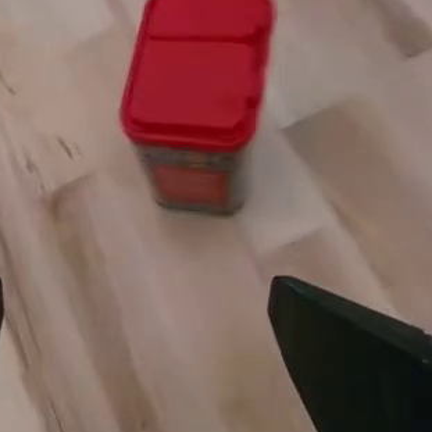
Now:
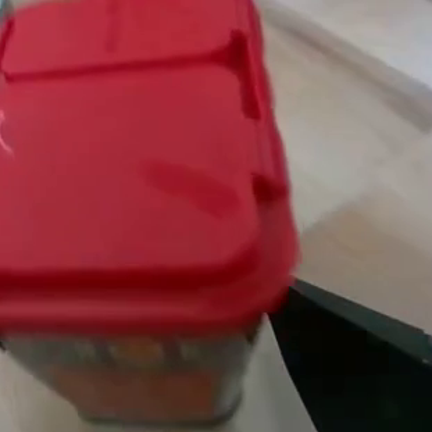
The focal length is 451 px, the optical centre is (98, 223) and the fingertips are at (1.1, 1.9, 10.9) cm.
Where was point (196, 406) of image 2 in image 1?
[217, 197]
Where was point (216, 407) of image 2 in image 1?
[227, 201]
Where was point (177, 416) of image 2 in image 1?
[209, 202]
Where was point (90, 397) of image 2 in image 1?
[172, 185]
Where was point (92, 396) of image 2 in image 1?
[172, 184]
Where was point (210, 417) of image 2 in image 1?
[225, 208]
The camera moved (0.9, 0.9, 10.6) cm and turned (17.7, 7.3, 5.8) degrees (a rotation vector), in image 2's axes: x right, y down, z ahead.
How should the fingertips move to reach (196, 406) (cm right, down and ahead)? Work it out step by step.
Same point in image 1: (217, 197)
Lens distortion: small
Corrected for the turn = (217, 197) rotated by (-17.7, -7.3, -5.8) degrees = (163, 328)
Shift in y = 328 - 406 = -78 px
Pixels from centre = 328 - 223 = 105 px
Depth = (focal length * move down - pixels from centre * move ahead) / shift = (451 * 0.9 - 105 * 10.6) / (-78) = (405.9 - 1113) / (-78) = -707.1 / (-78) = 9.1 cm
Right of the camera = (x - centre x) * depth / focal length = (196 - 98) * 9.1 / 451 = 2.0 cm
Down from the camera = (y - centre y) * depth / focal length = (406 - 223) * 9.1 / 451 = 3.7 cm
From the fingertips = (right, down, depth) - fingertips = (2.0, 3.7, 9.1) - (1.1, 1.9, 10.9) = (0.9, 1.8, -1.8) cm
Would closing now pinch that exact spot? maybe
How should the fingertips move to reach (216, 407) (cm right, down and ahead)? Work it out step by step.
Same point in image 1: (227, 201)
Lens distortion: small
Corrected for the turn = (227, 201) rotated by (-17.7, -7.3, -5.8) degrees = (173, 331)
Shift in y = 331 - 407 = -76 px
Pixels from centre = 331 - 223 = 108 px
Depth = (focal length * move down - pixels from centre * move ahead) / shift = (451 * 0.9 - 108 * 10.6) / (-76) = (405.9 - 1144.8) / (-76) = -738.9 / (-76) = 9.7 cm
Right of the camera = (x - centre x) * depth / focal length = (216 - 98) * 9.7 / 451 = 2.5 cm
Down from the camera = (y - centre y) * depth / focal length = (407 - 223) * 9.7 / 451 = 4.0 cm
From the fingertips = (right, down, depth) - fingertips = (2.5, 4.0, 9.7) - (1.1, 1.9, 10.9) = (1.4, 2.1, -1.2) cm
Would closing now pinch that exact spot? maybe
